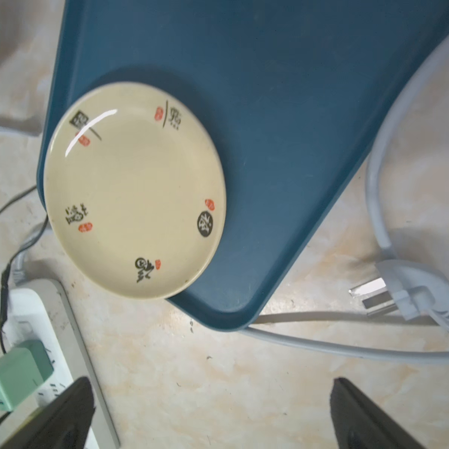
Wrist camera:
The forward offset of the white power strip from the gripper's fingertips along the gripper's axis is 131 mm.
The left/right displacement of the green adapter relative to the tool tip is 186 mm to the left.
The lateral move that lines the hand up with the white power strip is 187 mm to the left.
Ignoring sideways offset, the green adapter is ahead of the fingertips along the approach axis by 93 mm.
